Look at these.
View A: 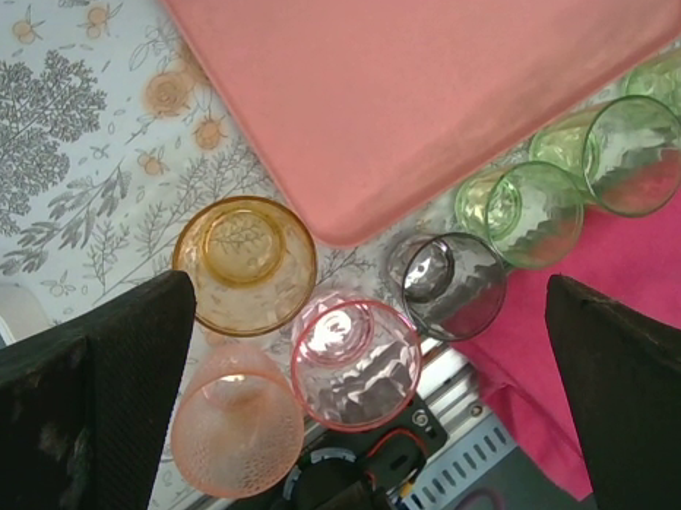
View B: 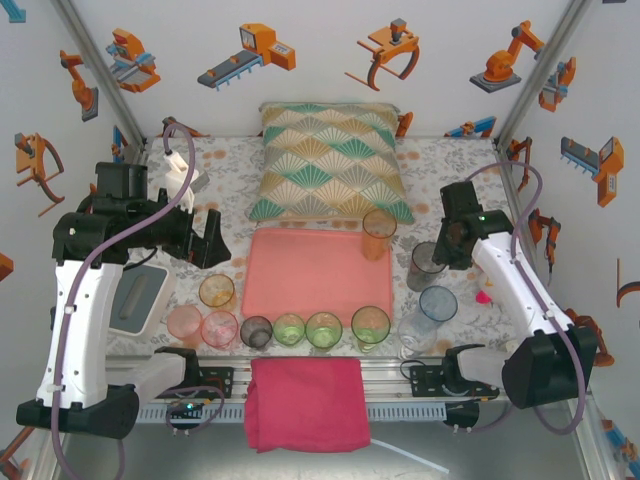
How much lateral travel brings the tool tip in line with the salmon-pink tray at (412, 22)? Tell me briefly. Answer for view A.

Close to 3.3 cm to the right.

